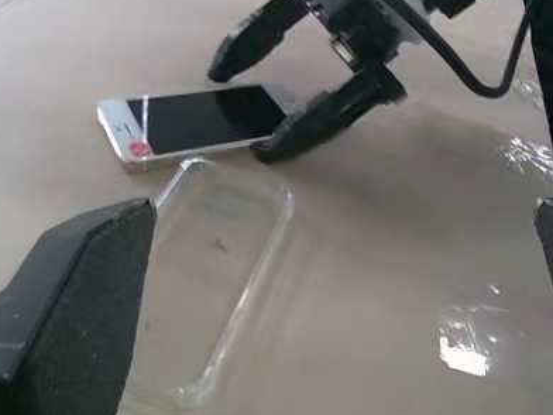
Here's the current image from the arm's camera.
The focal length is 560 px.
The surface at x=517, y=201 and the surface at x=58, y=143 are 0.26m apart.
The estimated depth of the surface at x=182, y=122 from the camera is 0.31m.
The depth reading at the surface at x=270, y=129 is 0.32m.
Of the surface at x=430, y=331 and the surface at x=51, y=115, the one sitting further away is the surface at x=51, y=115.
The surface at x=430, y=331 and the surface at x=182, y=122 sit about 0.17m from each other.
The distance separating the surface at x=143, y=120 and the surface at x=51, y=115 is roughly 0.05m.
